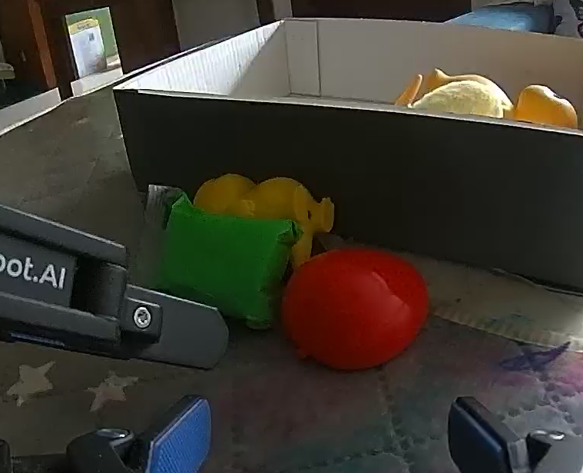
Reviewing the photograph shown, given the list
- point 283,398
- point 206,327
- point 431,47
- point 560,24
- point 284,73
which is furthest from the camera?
point 560,24

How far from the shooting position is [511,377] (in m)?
0.19

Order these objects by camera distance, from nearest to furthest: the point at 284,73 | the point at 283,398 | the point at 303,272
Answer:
the point at 283,398 < the point at 303,272 < the point at 284,73

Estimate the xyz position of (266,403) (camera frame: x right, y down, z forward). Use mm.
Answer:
(-9, 58, 195)

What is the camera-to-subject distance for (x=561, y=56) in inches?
13.53

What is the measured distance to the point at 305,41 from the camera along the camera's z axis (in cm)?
44.7

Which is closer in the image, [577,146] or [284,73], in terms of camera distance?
[577,146]

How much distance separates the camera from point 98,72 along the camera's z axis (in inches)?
156.83

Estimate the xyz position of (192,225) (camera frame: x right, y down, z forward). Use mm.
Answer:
(-41, -5, 237)

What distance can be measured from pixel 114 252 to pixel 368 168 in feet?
0.54

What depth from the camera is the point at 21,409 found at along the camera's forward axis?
0.20 m

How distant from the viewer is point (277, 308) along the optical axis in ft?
0.76

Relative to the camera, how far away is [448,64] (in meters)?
0.40

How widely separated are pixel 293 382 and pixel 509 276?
10.8 cm

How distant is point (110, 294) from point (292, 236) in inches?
5.06

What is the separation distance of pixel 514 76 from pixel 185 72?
0.743 feet

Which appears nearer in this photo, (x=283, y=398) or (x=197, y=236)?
(x=283, y=398)

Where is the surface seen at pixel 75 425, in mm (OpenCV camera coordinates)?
(-82, 69, 195)

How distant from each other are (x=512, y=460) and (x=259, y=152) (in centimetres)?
21.4

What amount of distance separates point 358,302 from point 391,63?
273 millimetres

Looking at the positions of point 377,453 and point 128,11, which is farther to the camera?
point 128,11

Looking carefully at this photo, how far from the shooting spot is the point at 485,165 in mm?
220

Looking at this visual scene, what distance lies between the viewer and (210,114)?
0.28m
